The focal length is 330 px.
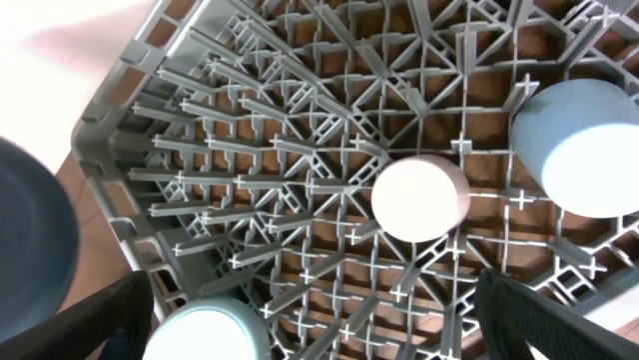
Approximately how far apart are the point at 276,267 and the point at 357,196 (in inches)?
4.88

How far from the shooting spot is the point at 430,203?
21.8cm

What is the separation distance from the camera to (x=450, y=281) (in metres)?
0.301

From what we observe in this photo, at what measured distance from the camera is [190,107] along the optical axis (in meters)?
0.337

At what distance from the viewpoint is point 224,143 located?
327 millimetres

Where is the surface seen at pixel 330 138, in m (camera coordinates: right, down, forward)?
(0.016, -0.043, 0.354)

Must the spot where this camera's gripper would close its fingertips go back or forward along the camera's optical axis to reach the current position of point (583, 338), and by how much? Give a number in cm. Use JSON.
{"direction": "back", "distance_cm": 3.7}

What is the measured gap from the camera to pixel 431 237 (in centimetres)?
22.2

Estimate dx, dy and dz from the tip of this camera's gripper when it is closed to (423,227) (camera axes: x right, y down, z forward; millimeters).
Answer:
(74, -1, 127)

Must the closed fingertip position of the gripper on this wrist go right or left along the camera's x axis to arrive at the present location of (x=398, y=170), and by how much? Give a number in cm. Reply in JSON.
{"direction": "right", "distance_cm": 5.8}

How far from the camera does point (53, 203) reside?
0.872 ft

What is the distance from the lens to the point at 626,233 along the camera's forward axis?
0.814 feet

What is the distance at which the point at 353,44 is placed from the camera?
0.334 metres

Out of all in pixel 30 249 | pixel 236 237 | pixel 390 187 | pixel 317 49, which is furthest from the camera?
pixel 236 237

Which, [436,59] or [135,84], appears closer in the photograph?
[436,59]

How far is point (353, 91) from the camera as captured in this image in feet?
1.120

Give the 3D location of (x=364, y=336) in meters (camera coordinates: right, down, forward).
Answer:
(0.049, 0.159, 0.324)

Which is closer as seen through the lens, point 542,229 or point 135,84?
point 542,229

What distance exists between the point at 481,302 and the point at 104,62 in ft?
1.925

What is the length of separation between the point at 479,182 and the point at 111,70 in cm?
41.3

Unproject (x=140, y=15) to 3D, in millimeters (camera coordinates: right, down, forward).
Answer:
(-260, -240, 473)

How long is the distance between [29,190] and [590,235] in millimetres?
452

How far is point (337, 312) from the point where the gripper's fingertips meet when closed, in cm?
27.0

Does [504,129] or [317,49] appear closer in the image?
[504,129]

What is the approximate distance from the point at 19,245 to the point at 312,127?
270 millimetres

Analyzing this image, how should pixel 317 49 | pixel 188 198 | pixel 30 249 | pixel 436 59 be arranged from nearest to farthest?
pixel 30 249, pixel 436 59, pixel 317 49, pixel 188 198

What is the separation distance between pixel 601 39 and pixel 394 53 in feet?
0.540
